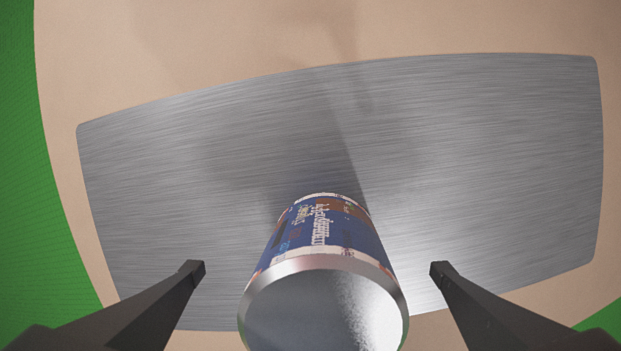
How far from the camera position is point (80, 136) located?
0.721 feet

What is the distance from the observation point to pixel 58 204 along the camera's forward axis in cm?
108.2

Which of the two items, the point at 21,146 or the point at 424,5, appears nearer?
the point at 424,5

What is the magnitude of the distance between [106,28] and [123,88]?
0.198ft

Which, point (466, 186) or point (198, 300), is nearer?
point (466, 186)

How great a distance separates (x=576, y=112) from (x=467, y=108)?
11.7 cm

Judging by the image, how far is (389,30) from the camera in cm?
19.5

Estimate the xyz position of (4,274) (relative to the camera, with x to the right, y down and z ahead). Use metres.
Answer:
(-1.981, 0.643, 1.215)

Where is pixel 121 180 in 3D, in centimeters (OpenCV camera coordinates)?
(-15.7, 0.5, 22.4)

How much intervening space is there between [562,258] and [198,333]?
35.1cm

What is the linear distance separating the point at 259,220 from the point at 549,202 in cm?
24.3

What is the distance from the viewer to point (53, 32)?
20.5 cm

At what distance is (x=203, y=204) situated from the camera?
0.732 feet

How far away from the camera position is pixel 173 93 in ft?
0.692

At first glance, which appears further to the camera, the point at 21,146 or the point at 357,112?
the point at 21,146

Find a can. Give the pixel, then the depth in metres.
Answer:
[324,284], 0.110 metres

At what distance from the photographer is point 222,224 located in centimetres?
22.5

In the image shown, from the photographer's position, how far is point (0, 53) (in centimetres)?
97.2
